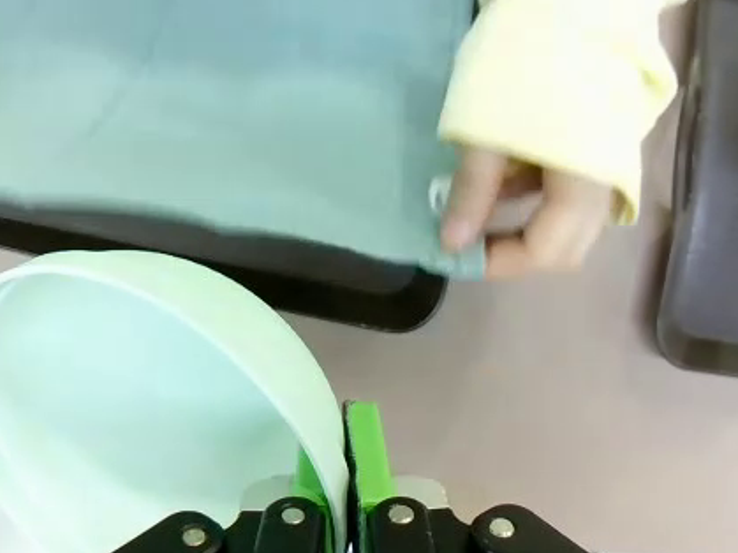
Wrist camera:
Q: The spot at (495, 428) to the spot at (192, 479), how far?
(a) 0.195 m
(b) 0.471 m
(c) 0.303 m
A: (c)
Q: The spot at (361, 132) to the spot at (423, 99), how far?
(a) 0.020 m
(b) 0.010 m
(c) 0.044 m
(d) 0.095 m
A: (c)
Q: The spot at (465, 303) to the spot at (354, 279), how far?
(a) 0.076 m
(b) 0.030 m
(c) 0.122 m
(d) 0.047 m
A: (a)
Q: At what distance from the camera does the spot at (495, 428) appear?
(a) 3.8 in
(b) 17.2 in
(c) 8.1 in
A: (b)
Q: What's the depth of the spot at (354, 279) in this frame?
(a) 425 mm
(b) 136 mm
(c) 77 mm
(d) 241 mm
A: (a)
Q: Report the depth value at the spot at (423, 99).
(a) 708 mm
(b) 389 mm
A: (b)
